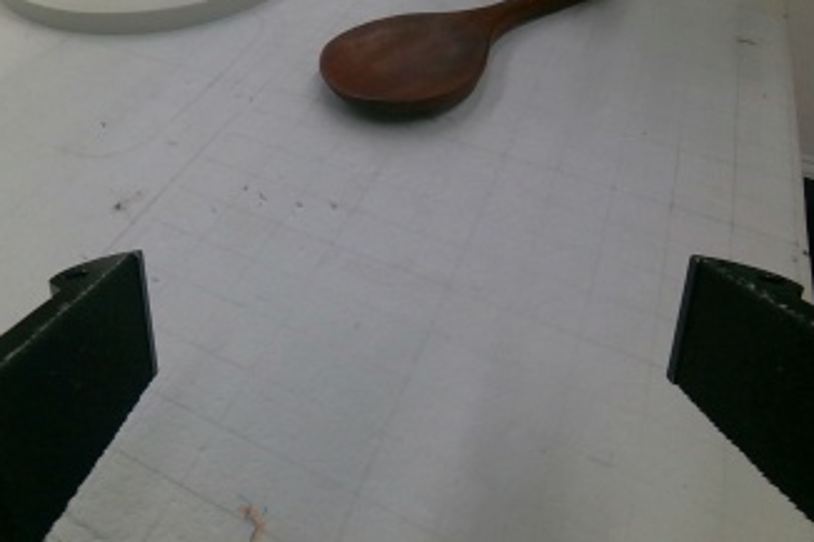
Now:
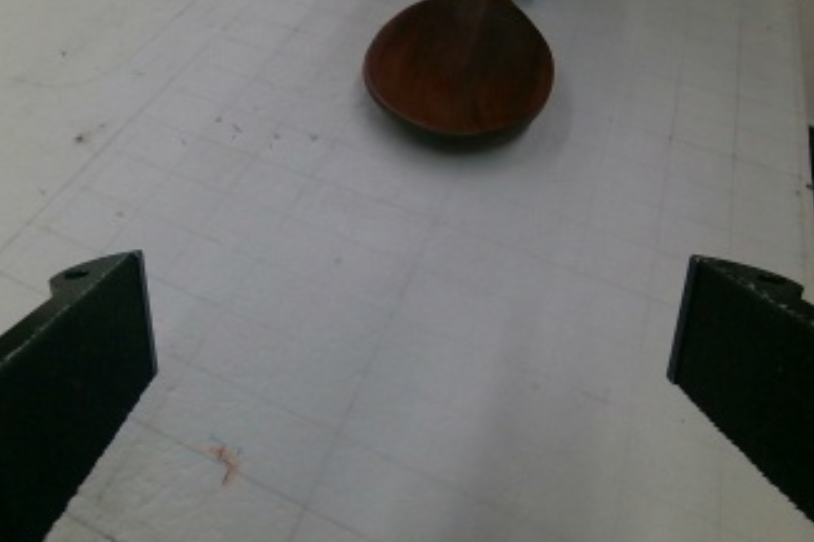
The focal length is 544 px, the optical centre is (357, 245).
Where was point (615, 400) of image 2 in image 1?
[619, 465]
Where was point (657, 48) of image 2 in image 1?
[658, 116]
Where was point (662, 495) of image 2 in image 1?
out of view
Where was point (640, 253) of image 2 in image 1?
[642, 319]
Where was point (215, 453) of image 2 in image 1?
[243, 512]
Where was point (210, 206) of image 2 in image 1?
[238, 271]
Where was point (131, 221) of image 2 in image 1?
[165, 286]
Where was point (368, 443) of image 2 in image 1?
[385, 504]
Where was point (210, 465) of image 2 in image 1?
[239, 524]
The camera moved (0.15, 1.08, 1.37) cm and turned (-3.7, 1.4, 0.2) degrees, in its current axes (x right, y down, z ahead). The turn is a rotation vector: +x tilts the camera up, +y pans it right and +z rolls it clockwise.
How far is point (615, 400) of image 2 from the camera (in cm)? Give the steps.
Match in image 1: (619, 465)
Lens distortion: small
With the camera's turn undone = (619, 465) rotated by (3.7, -1.4, -0.2) degrees = (598, 422)
Parallax in y = 422 − 400 = 22 px
Pixels from centre = 422 − 245 = 177 px
Depth = (focal length × move down − pixels from centre × move ahead) / parallax = (544 × 1.08 − 177 × 1.37) / 22 = (587.52 − 242.49) / 22 = 345.03 / 22 = 15.7 cm
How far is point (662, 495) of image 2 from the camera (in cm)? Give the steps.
Match in image 1: out of view, so can't triangulate
Estimated depth ≈ 13.6 cm
